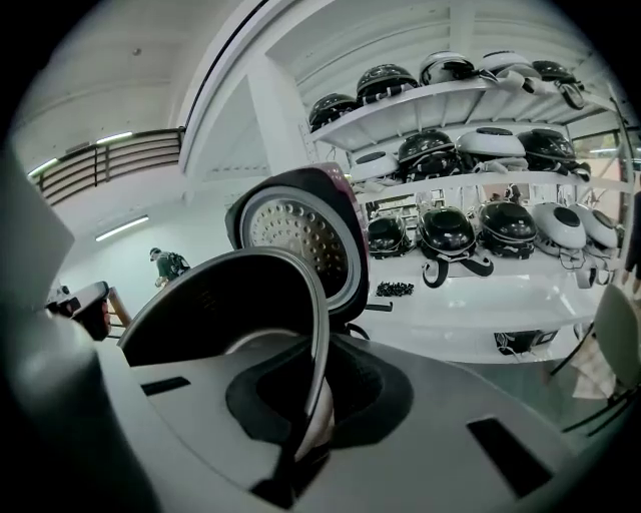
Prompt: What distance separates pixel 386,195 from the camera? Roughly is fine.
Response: ~671 mm.

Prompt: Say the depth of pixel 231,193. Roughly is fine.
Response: ~4121 mm.

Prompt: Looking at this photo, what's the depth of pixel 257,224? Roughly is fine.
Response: ~247 mm.

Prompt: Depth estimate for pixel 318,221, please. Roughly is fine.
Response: ~196 mm.

